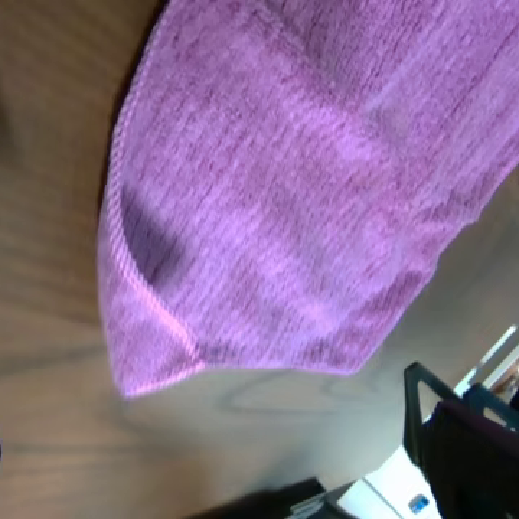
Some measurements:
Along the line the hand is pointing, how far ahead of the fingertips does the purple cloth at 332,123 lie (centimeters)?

13.2 centimeters

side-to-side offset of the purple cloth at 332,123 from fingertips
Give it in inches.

2.2 inches to the right

